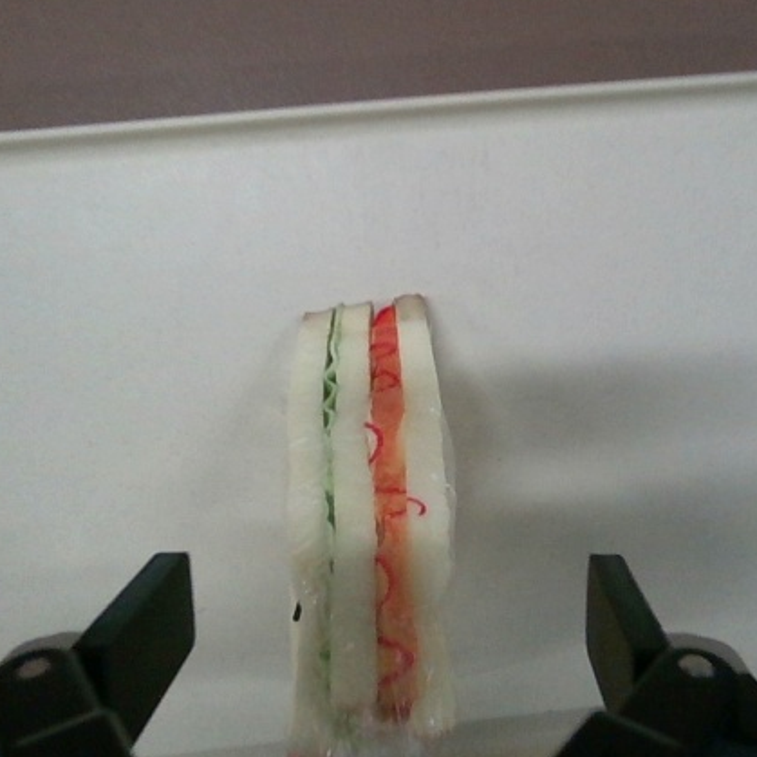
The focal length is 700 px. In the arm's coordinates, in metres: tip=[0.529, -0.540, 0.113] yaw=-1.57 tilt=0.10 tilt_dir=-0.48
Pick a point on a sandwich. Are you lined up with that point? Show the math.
Sandwich: pixel (373, 515)
Where the gripper would land: (398, 514)
Offset right in the picture ~ -0.007 m
Offset up in the picture ~ -0.001 m
Picture right, in the arm's axes = (cos(yaw), sin(yaw)) = (cos(-1.57), sin(-1.57)) = (0.001, -1.000)
Picture up, in the arm's axes = (-sin(yaw), cos(yaw)) = (1.000, 0.001)
Move = offset right * picture right + offset up * picture up = -0.007 * (0.001, -1.000) + (-0.001) * (1.000, 0.001) = (-0.001, 0.007) m
Target = tip + move = (0.529, -0.540) + (-0.001, 0.007) = (0.528, -0.533) m
Distance to move = sqrt((-0.001)**2 + 0.007**2) = 0.007 m
Lined up (within 0.02 m)? 0.007 < 0.02, so yes
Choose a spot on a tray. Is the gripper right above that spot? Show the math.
Tray: pixel (678, 262)
Where the gripper would land: (398, 514)
Offset right in the picture ~ 0.109 m
Offset up in the picture ~ 0.073 m
Picture right, in the arm's axes = (cos(yaw), sin(yaw)) = (cos(-1.57), sin(-1.57)) = (0.001, -1.000)
Picture up, in the arm's axes = (-sin(yaw), cos(yaw)) = (1.000, 0.001)
Move = offset right * picture right + offset up * picture up = 0.109 * (0.001, -1.000) + 0.073 * (1.000, 0.001) = (0.073, -0.109) m
Target = tip + move = (0.529, -0.540) + (0.073, -0.109) = (0.602, -0.649) m
Distance to move = sqrt(0.073**2 + (-0.109)**2) = 0.131 m
Lined up (within 0.02 m)? 0.131 >= 0.02, so no
